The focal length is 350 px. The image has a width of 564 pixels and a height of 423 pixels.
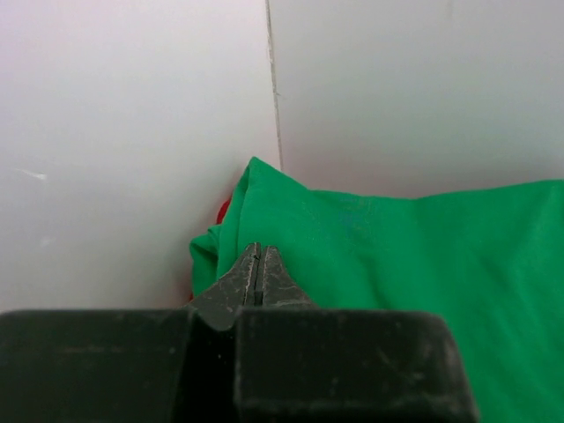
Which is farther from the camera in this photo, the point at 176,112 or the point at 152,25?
the point at 176,112

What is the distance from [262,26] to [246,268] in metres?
0.17

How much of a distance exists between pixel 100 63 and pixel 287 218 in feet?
0.33

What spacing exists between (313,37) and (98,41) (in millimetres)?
134

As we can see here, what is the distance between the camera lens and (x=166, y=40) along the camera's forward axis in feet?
0.50

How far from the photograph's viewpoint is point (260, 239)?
0.503 feet

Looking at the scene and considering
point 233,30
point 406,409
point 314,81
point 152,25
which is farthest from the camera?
point 314,81

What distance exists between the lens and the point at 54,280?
13.5 cm

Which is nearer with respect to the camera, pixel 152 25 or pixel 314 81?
pixel 152 25

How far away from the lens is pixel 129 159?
0.15 meters

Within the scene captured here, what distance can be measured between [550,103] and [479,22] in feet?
0.20

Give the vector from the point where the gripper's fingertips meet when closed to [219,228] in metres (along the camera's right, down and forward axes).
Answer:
(-0.021, -0.010, 0.016)

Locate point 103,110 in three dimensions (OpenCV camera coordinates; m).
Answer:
(-0.067, -0.041, 0.134)

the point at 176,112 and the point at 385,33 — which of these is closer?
the point at 176,112

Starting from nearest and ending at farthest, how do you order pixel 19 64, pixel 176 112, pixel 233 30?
1. pixel 19 64
2. pixel 176 112
3. pixel 233 30

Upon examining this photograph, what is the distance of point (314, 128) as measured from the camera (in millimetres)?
256

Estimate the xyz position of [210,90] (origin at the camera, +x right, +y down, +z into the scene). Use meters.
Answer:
(-0.036, -0.068, 0.189)

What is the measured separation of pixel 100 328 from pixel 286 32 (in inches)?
8.82

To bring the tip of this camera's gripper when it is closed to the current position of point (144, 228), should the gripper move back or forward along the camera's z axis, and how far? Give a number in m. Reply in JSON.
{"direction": "forward", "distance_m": 0.023}

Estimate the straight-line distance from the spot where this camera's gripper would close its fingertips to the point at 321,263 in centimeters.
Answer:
2.8

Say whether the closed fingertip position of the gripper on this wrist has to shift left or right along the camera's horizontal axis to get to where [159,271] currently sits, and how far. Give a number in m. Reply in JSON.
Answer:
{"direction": "left", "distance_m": 0.059}

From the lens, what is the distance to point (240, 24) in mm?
195

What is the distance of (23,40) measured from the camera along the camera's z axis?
0.10 m

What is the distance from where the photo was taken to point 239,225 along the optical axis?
0.16m

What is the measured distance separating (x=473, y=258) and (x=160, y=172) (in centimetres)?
16.5

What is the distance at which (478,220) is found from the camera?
7.62 inches

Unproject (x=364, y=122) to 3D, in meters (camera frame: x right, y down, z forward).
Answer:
(0.061, -0.064, 0.237)
